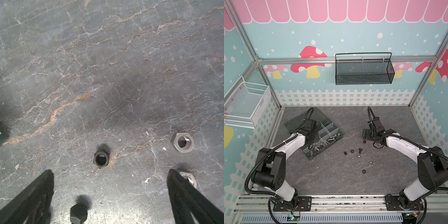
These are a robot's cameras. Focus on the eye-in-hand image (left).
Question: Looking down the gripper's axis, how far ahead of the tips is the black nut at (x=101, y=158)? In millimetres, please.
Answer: 69 mm

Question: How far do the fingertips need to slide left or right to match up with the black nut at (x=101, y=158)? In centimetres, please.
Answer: 1 cm left

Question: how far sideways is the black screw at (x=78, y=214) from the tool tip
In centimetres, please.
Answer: 4 cm left

